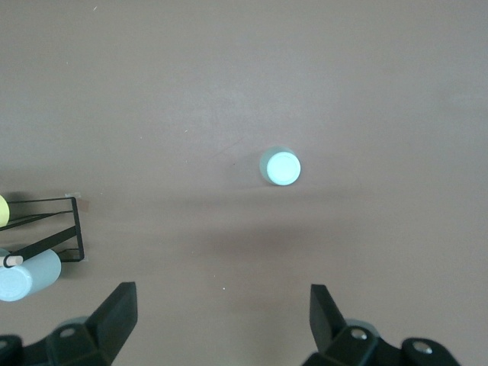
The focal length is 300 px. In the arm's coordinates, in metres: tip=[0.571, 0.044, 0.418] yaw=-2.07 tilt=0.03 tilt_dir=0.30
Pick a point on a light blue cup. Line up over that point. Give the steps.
Light blue cup: at (20, 281)
Where the gripper would land: (242, 193)
Error right in the image ~ -0.332 m
Error up in the image ~ -0.110 m
Image right, in the arm's axes = (cos(yaw), sin(yaw)) = (cos(-2.07), sin(-2.07)) = (-0.479, -0.878)
Image up, in the arm's axes = (-sin(yaw), cos(yaw)) = (0.878, -0.479)
Move = error right * image right + error up * image up = -0.332 * (-0.479, -0.878) + (-0.110) * (0.878, -0.479) = (0.062, 0.344) m
Goal = tip + move = (0.571, 0.044) + (0.062, 0.344) = (0.633, 0.388) m
Length of the move = sqrt(0.062**2 + 0.344**2) = 0.350 m
Already lined up (within 0.02 m)? 0.350 >= 0.02, so no
